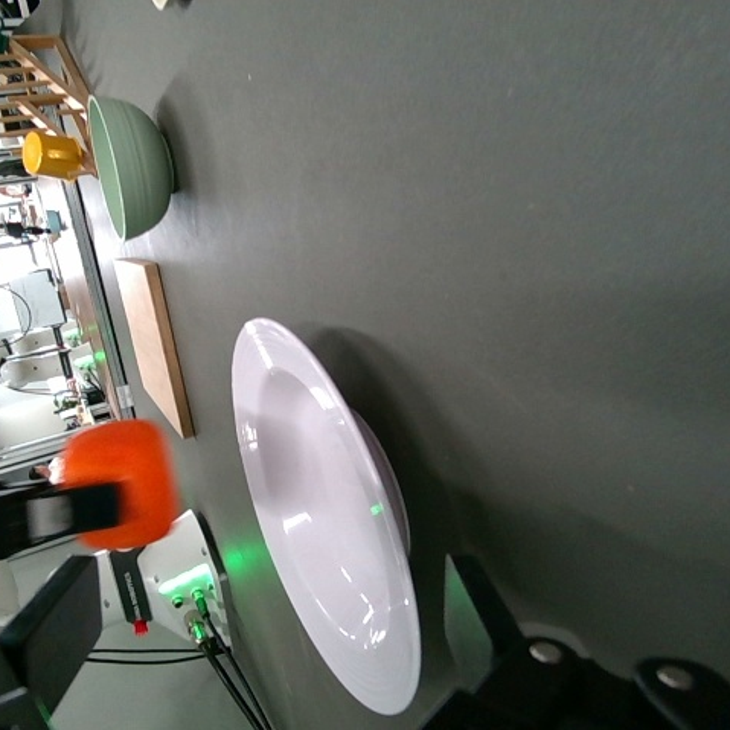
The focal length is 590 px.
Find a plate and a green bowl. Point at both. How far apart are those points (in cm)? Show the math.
Plate: pixel (328, 505), depth: about 36.8 cm
Green bowl: pixel (131, 151), depth: about 50.6 cm
Offset across the image: about 31.7 cm
Depth offset = 50.6 - 36.8 = 13.8 cm
Distance = sqrt(offset across the image^2 + depth offset^2) = sqrt(31.7^2 + 13.8^2) = 34.6 cm
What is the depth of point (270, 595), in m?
0.626
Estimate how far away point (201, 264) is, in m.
0.539
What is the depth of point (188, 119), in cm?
46.8
